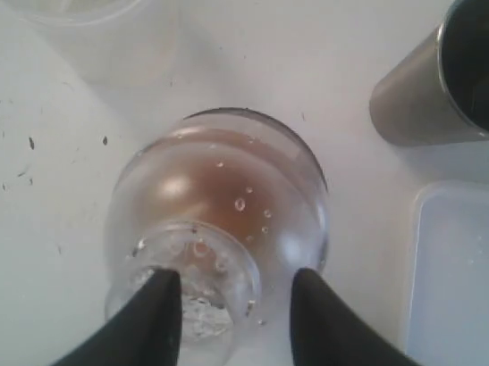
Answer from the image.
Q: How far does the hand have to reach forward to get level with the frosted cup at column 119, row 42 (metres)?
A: approx. 0.164 m
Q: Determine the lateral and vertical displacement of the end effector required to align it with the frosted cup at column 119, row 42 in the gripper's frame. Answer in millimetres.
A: 63 mm to the left / 67 mm up
